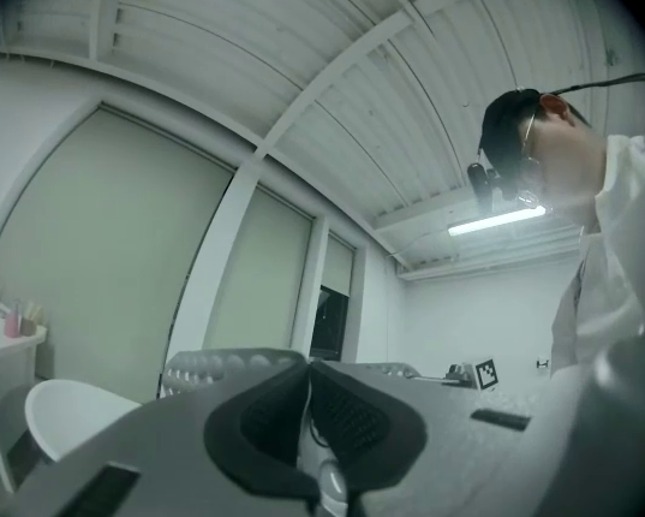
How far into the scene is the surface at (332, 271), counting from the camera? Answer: About 2.189 metres.
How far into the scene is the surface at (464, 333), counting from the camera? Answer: About 2.274 metres.
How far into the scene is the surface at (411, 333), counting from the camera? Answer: About 2.844 metres.
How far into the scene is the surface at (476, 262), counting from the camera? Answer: About 2.249 metres.
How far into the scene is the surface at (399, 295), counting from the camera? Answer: About 2.977 metres.
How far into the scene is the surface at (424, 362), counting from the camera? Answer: About 2.471 metres.
